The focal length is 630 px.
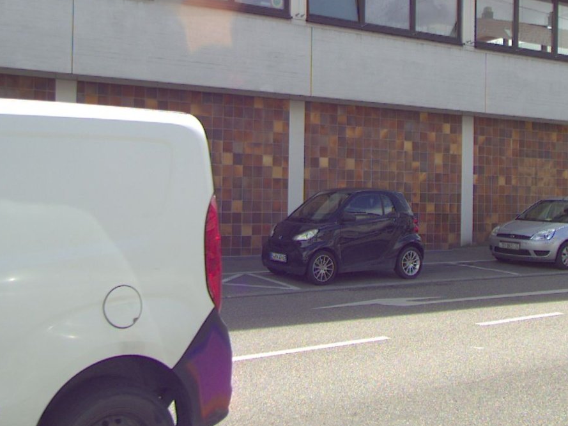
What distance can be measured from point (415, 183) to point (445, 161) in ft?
3.75

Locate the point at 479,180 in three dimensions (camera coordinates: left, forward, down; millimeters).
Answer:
(-5265, 17434, -861)

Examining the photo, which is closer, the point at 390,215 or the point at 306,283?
the point at 306,283

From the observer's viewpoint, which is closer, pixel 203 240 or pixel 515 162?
pixel 203 240

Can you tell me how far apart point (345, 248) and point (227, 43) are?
5098mm

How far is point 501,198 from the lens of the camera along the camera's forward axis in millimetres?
17891

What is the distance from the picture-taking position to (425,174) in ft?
54.3

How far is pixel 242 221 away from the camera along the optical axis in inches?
121

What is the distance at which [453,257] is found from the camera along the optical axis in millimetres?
14092

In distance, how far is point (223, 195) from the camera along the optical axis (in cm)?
305

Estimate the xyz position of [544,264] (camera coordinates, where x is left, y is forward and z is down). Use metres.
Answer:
(-5.31, 13.39, 0.99)

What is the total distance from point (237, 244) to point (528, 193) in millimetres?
16855

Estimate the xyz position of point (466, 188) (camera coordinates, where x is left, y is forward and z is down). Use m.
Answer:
(-4.85, 17.21, -0.65)

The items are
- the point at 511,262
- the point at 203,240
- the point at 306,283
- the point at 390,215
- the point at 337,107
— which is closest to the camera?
the point at 203,240

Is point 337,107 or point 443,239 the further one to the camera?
point 443,239

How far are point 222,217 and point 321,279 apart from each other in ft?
24.8

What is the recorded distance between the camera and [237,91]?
13.8 metres

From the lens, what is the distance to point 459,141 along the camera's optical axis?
17018 mm

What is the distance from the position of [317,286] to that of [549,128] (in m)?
11.8

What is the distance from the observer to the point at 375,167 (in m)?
15.8

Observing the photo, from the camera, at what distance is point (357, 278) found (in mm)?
10808

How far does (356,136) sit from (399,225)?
4.53 m

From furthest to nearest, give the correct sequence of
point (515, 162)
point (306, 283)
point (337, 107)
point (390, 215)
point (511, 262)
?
point (515, 162) > point (337, 107) > point (511, 262) > point (390, 215) > point (306, 283)
